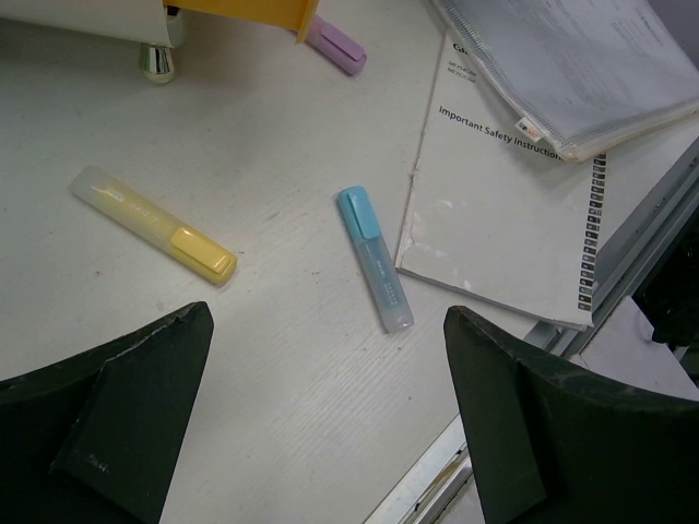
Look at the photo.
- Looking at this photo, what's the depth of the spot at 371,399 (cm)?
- About 31.4 centimeters.
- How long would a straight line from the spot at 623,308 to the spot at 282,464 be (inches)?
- About 13.5 inches.
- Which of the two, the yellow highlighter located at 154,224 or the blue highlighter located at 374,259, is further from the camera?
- The farther one is the blue highlighter.
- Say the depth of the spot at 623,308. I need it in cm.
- Roughly 40.4 centimeters.
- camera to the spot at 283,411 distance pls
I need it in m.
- 0.294 meters or so.
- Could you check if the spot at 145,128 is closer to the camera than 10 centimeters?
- no
